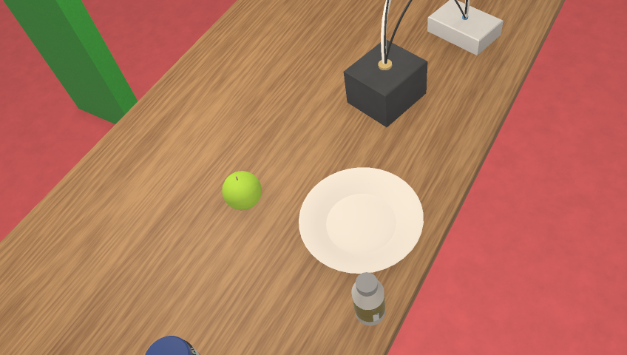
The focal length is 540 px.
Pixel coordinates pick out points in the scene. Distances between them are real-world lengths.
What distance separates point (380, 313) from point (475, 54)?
0.60 m

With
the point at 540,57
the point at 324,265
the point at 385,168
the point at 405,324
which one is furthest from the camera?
the point at 540,57

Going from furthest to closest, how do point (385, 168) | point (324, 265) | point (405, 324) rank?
point (405, 324), point (385, 168), point (324, 265)

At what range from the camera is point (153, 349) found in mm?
696

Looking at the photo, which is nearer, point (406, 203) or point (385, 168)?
point (406, 203)

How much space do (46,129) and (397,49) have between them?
6.007 ft

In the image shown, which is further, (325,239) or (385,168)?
(385,168)

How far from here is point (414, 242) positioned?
0.85 metres

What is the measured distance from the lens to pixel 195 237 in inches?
36.95

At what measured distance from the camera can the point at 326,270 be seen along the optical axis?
867 mm

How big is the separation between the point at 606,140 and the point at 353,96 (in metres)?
1.27

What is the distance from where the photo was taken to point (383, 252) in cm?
86.3

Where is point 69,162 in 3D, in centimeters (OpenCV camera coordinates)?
(-98.5, -6.1, 217.8)

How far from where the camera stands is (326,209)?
928mm

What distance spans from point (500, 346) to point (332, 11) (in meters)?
1.02

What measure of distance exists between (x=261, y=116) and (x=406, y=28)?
38.4 centimetres

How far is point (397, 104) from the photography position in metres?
1.00

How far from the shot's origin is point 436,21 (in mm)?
1131

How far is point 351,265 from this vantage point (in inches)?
33.45

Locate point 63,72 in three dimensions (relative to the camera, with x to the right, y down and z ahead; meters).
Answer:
(-0.984, -0.413, 2.131)

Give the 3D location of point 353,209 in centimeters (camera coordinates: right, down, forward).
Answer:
(6.9, 5.5, 92.4)

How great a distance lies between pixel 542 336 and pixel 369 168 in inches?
36.23
